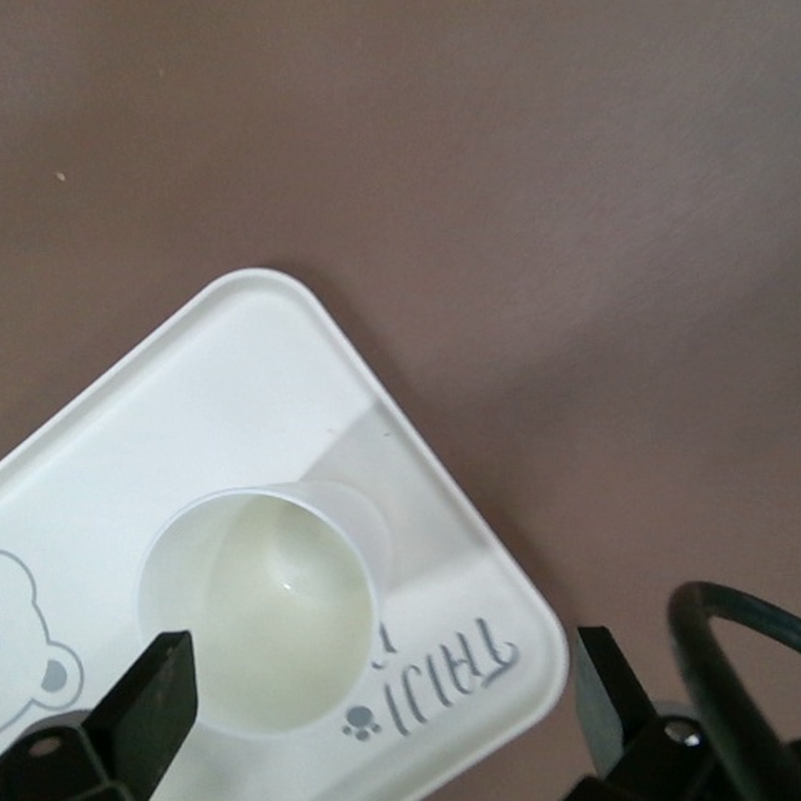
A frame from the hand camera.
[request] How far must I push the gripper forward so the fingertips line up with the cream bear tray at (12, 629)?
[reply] 12.8 cm
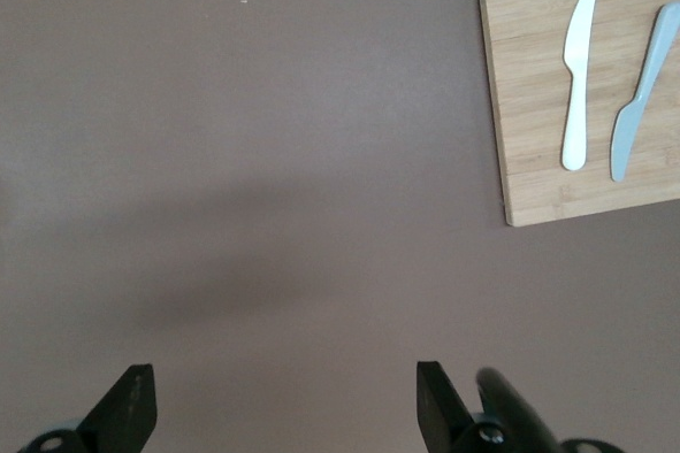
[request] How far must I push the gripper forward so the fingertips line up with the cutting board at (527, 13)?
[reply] 28.5 cm
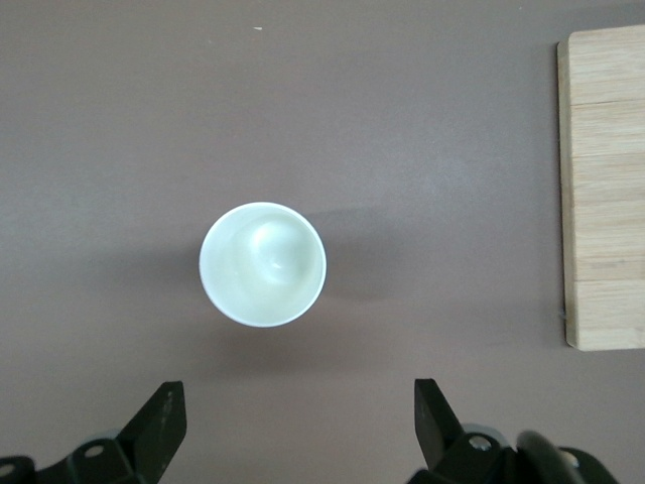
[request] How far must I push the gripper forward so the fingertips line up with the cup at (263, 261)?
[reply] 15.2 cm
